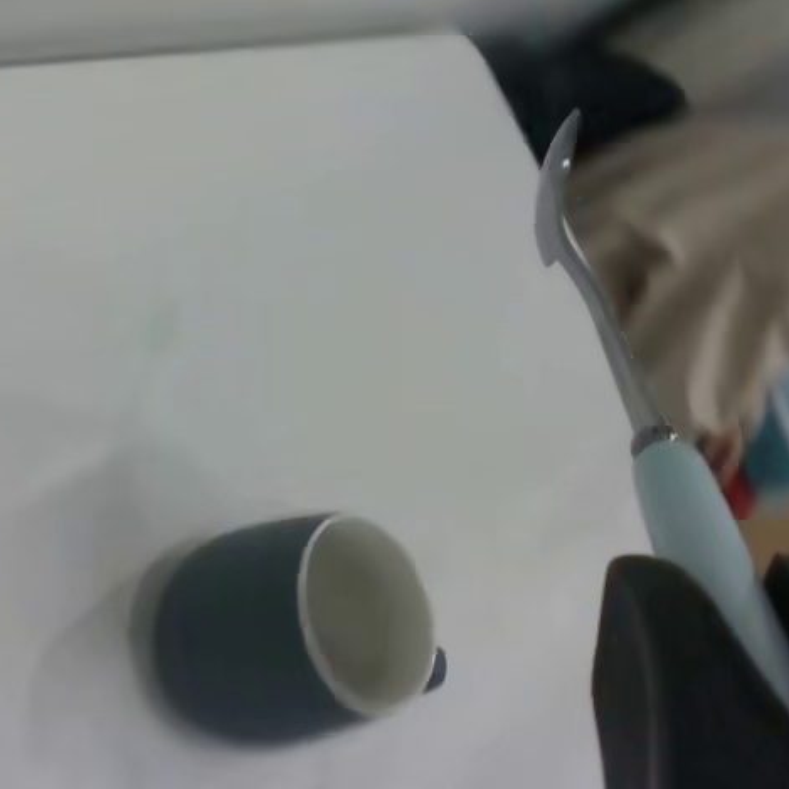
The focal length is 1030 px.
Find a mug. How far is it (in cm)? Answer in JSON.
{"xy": [295, 630], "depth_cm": 37.5}
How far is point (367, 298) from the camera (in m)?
0.627
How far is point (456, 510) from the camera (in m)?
0.623
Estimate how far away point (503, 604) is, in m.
0.628
